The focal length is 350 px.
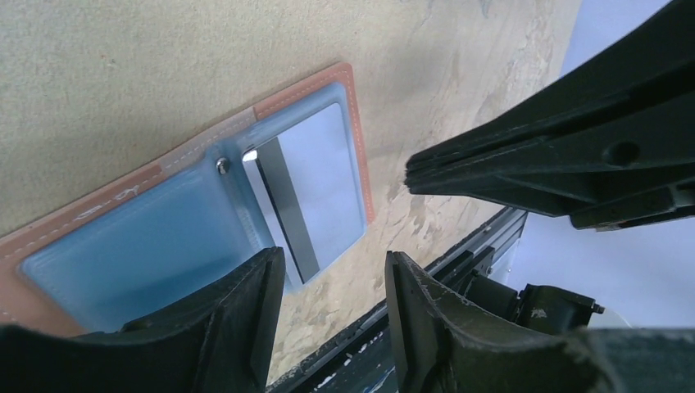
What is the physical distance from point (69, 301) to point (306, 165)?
0.319ft

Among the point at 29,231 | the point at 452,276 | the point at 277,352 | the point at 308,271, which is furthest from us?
the point at 452,276

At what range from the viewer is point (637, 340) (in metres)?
0.032

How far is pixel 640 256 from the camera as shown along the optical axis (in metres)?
0.579

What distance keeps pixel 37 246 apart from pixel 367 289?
0.702ft

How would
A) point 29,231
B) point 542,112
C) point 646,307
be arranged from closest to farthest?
point 29,231, point 542,112, point 646,307

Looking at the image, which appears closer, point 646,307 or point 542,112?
point 542,112

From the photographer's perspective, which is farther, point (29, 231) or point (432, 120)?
point (432, 120)

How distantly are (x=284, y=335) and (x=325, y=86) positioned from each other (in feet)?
0.481

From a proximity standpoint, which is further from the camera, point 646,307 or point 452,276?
point 646,307

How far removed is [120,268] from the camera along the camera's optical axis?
113mm

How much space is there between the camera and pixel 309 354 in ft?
0.801

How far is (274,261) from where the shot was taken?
138 mm

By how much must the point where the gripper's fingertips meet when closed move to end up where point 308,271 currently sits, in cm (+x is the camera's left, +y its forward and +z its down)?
(1.6, 4.2, 1.5)

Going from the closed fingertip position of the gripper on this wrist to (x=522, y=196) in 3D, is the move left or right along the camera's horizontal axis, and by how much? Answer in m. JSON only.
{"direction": "right", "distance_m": 0.088}

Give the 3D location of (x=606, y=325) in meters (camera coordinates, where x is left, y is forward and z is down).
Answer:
(-0.262, 0.360, 0.131)

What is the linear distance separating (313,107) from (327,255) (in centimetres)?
8.4

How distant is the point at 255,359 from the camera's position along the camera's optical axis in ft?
0.362

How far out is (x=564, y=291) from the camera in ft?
1.301

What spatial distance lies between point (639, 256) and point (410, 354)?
0.666 m

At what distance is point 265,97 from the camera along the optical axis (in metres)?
0.149

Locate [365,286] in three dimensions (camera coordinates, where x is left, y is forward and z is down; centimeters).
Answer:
(-1.1, 27.6, 6.9)

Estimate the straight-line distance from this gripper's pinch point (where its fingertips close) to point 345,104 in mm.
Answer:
72

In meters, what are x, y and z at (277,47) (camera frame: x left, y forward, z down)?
(0.031, 0.145, -0.062)

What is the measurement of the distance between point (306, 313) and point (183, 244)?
11.6 cm

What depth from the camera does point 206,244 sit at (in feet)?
0.448

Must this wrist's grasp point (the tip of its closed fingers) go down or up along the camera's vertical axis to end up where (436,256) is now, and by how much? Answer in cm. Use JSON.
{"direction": "down", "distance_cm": 3.9}
